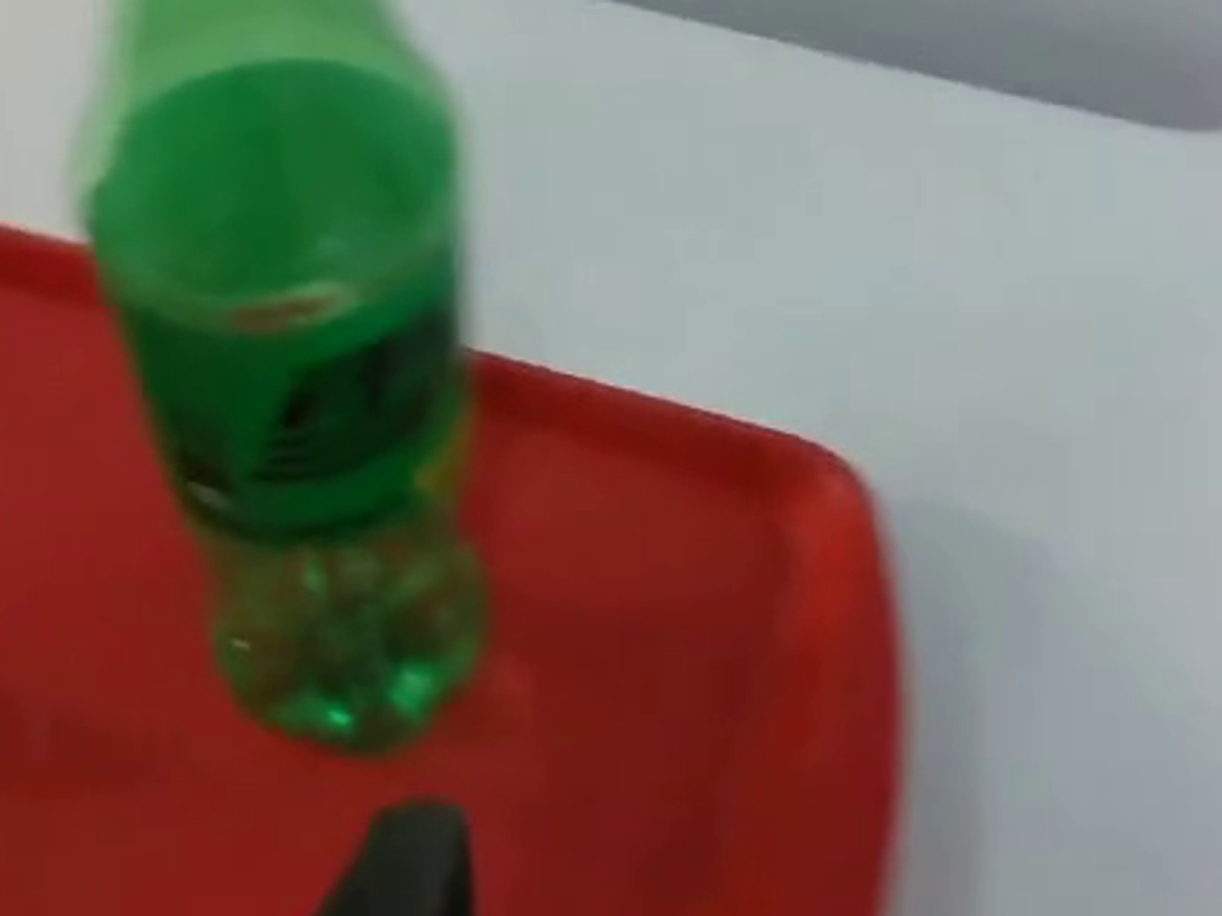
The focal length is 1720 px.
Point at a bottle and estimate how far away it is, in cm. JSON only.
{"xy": [270, 129], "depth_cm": 24.9}
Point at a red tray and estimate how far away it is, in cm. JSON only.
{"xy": [49, 863], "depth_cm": 37.6}
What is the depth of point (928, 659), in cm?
40.9
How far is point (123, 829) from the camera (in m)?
0.380
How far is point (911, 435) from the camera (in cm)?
45.0
